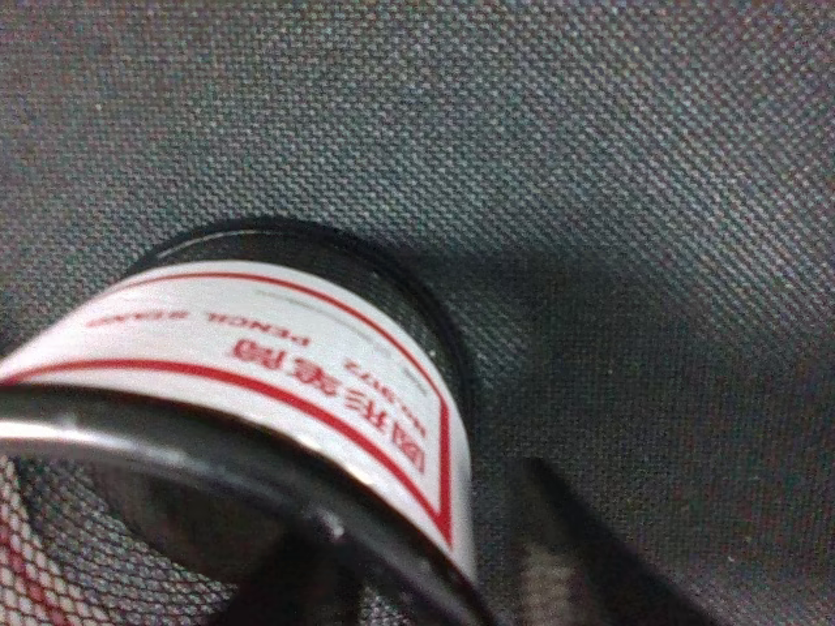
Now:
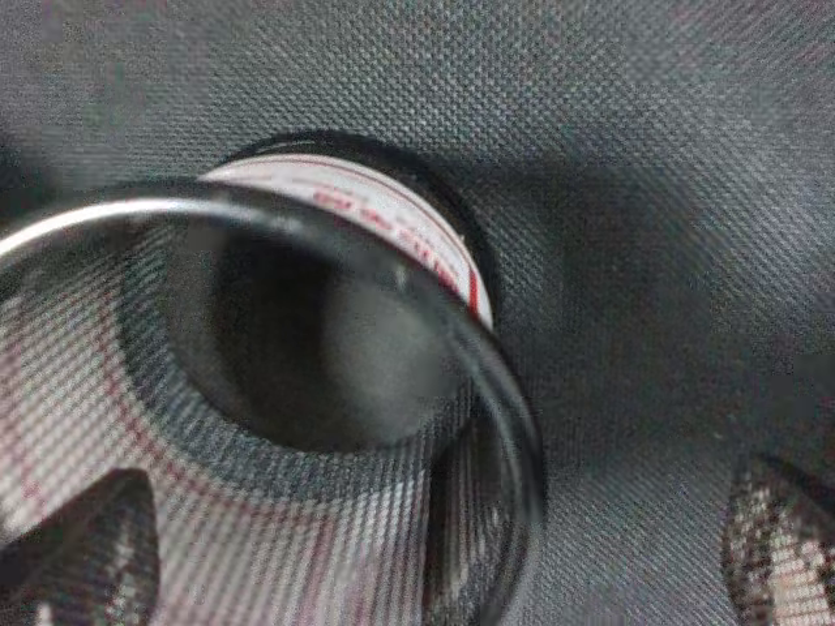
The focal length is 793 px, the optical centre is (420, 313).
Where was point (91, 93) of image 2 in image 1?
out of view
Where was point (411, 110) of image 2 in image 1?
[371, 193]
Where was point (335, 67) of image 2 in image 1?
[282, 145]
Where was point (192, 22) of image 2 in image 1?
[112, 94]
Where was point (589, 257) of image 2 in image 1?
[579, 359]
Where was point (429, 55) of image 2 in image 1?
[392, 132]
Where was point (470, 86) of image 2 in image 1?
[439, 168]
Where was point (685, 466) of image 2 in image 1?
[692, 593]
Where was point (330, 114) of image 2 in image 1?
[276, 197]
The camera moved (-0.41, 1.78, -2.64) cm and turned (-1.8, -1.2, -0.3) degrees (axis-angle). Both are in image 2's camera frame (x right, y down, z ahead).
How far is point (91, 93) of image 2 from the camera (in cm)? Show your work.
Same point in image 1: out of view, so can't triangulate
Estimated depth ≈ 18.0 cm
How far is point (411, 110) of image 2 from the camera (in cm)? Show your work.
Same point in image 1: (371, 193)
Lens distortion: small
Without the rotation = (371, 193) rotated by (1.8, 1.2, 0.3) degrees = (388, 167)
Shift in y = 167 − 110 = 57 px
Pixels from centre = 167 − 313 = -146 px
Depth = (focal length × move down − pixels from centre × move ahead) ÷ shift = (793 × 1.78 − (-146) × (-2.64)) ÷ 57 = (1411.54 − 385.44) ÷ 57 = 1026.1 ÷ 57 = 18.0 cm
